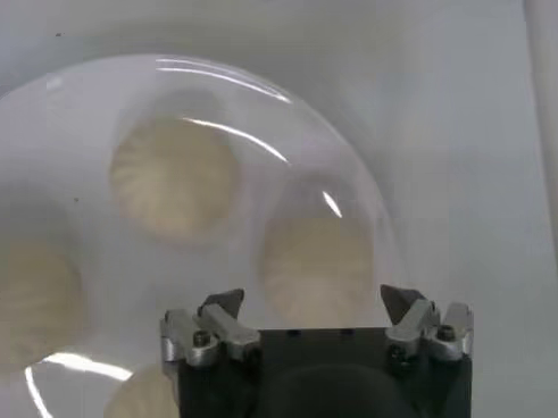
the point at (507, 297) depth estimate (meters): 0.293
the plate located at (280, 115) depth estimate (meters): 0.275
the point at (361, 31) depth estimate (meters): 0.314
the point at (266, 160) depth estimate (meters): 0.276
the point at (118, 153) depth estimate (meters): 0.264
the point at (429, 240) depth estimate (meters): 0.292
